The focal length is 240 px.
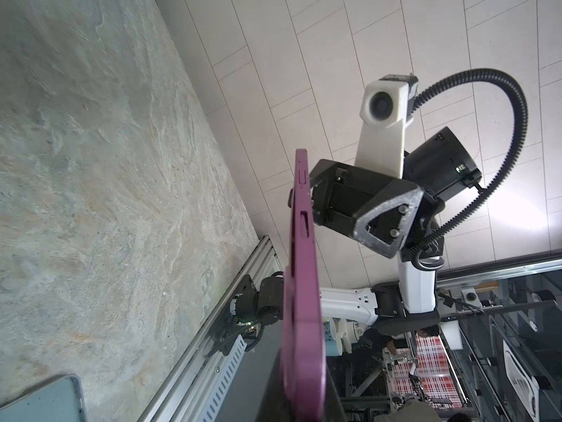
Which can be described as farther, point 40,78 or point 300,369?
point 40,78

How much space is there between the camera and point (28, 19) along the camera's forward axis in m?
0.358

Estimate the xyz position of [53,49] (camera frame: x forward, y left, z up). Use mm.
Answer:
(376, 331, 221)

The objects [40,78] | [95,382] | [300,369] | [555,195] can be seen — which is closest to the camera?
[300,369]

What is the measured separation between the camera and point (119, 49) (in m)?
0.488

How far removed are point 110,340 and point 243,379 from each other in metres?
0.320

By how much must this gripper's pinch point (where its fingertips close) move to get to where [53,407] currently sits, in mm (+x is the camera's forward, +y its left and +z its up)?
(162, 249, -142)

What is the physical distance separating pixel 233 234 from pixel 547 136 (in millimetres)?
843

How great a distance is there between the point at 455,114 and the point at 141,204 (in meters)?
0.754

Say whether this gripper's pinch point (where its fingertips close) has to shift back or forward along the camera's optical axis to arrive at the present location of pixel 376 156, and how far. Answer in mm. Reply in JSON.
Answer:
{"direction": "forward", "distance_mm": 138}

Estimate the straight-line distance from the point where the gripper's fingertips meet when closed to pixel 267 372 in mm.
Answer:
630

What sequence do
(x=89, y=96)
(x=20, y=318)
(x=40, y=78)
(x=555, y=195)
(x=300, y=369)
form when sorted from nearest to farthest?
(x=300, y=369) < (x=20, y=318) < (x=40, y=78) < (x=89, y=96) < (x=555, y=195)

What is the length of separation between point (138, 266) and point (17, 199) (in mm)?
159

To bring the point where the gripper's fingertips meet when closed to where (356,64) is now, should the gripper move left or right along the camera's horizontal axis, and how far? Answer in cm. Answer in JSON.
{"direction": "right", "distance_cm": 19.5}

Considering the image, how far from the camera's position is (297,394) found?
0.058m

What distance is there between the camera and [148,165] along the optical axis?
1.527 feet

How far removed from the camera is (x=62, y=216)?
1.046 ft

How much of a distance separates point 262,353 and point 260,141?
0.576 meters

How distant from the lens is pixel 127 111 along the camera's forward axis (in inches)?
18.15

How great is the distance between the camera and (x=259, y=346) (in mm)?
613

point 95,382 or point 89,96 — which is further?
point 89,96

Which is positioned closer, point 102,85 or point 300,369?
point 300,369

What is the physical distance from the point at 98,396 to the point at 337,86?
29.39 inches

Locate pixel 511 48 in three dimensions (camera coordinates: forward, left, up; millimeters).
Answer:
(539, -533, 348)

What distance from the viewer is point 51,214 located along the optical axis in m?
0.309

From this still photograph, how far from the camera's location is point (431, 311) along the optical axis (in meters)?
0.430

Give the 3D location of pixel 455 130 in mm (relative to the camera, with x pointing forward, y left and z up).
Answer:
(614, -463, 197)
